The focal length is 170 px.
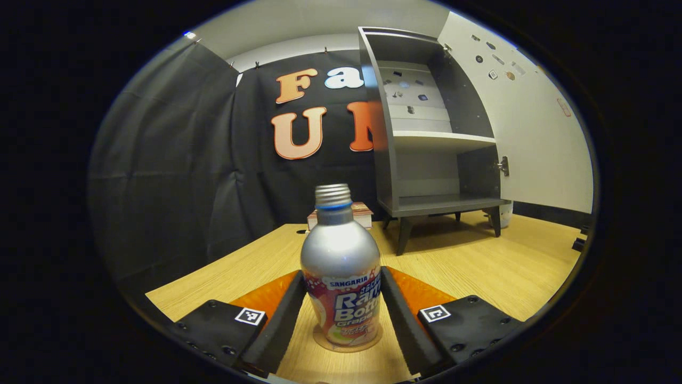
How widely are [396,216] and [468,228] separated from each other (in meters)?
0.395

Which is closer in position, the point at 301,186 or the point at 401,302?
the point at 401,302

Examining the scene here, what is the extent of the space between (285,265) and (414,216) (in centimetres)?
34.0

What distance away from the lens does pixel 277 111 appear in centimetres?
79.3

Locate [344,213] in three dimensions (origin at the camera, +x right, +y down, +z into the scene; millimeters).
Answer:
(3, 16, 117)

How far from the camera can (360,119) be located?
72.7 cm

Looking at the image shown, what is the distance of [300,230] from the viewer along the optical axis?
0.678 m

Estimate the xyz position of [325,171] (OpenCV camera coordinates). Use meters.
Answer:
(-0.069, -0.112, 0.777)

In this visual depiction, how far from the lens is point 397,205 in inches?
14.77

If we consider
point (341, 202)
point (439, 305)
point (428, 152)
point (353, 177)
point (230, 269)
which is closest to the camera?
point (439, 305)

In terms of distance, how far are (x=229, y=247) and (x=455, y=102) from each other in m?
1.250

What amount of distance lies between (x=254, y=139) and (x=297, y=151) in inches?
11.28

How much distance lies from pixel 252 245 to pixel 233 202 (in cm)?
37.4

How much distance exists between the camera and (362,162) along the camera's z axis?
0.750 metres

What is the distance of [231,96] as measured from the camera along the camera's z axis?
711mm

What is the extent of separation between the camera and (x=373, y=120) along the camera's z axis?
1.880ft

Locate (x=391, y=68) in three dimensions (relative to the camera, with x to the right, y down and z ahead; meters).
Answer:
(0.252, -0.697, 0.598)

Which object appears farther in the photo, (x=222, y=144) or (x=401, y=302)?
(x=222, y=144)

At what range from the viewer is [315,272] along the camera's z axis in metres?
0.104

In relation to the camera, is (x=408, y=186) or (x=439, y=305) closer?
(x=439, y=305)

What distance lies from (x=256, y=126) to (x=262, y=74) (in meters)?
0.474

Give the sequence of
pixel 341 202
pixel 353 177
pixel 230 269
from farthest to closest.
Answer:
1. pixel 353 177
2. pixel 230 269
3. pixel 341 202

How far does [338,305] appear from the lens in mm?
102
